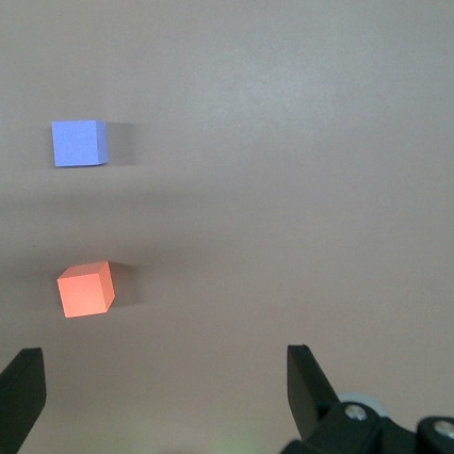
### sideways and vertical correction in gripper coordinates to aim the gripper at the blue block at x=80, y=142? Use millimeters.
left by 137 millimeters, up by 96 millimeters

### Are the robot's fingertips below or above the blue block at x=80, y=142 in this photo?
below

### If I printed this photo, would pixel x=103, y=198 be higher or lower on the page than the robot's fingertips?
higher

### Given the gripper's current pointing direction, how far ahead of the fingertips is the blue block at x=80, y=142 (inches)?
16.0 inches

